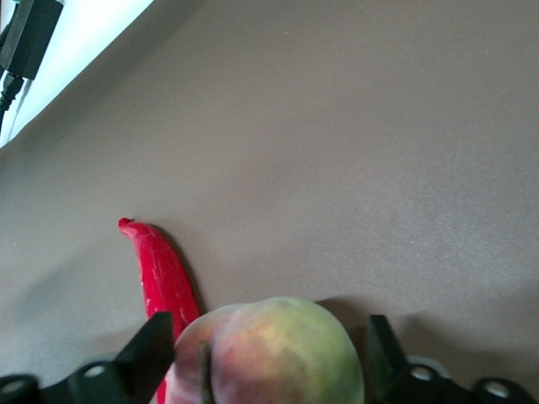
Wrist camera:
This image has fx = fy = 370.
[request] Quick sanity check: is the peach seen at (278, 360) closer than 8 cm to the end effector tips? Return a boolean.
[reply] True
